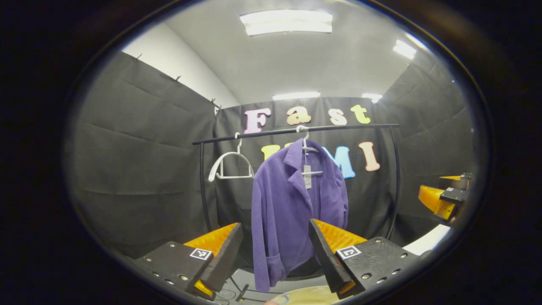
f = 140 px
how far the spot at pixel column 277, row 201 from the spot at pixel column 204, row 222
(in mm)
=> 958 millimetres
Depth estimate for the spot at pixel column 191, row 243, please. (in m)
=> 0.075 metres
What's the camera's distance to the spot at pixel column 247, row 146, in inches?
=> 49.3 inches
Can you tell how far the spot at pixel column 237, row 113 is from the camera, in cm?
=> 142.1 centimetres
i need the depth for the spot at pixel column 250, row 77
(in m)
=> 2.405 metres
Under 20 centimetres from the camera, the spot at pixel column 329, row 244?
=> yes
